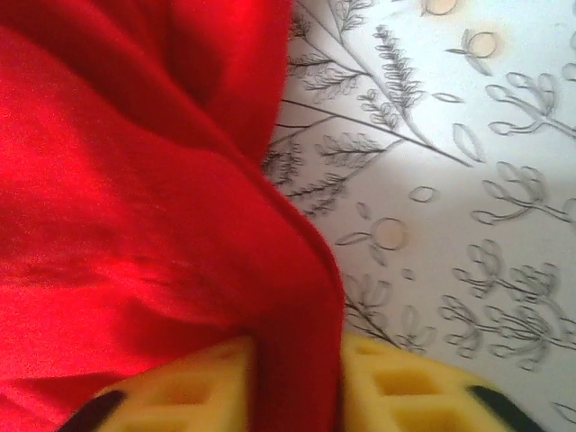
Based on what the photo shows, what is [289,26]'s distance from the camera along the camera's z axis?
0.103 meters

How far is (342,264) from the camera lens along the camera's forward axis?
9.8 centimetres

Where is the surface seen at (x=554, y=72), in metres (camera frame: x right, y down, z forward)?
(0.065, -0.035, 0.086)

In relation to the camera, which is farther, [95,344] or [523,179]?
[95,344]

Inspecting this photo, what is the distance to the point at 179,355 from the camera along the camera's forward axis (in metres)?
0.101

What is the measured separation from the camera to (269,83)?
101mm

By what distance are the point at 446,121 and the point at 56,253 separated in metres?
0.116

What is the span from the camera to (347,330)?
0.097 m

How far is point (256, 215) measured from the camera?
8.9cm

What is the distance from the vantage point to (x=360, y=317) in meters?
0.097

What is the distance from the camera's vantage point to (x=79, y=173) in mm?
90

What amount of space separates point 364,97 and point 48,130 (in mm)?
83

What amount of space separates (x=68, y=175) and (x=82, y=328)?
49mm

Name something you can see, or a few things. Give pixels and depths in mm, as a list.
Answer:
- shirt [135,225]: 93 mm

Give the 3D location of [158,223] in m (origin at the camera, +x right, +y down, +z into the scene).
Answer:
(-0.034, 0.002, 0.090)

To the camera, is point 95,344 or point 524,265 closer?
point 524,265

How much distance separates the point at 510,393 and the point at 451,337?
1.8cm
